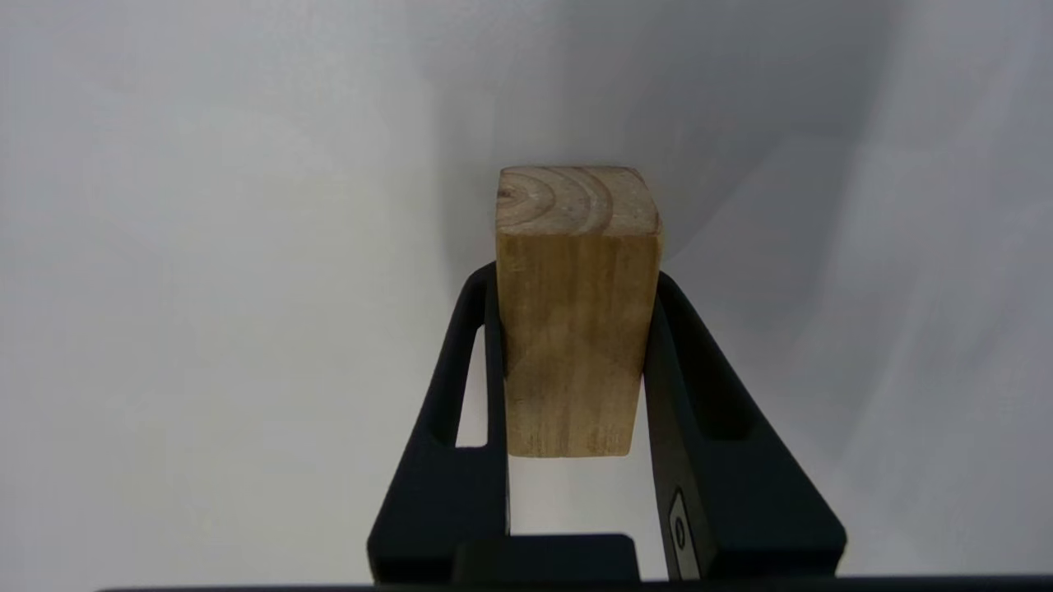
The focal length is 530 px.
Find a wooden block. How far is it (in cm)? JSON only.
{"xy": [577, 312], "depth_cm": 10.1}
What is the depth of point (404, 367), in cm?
15.3
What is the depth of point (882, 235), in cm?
11.4
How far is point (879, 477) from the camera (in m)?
0.15
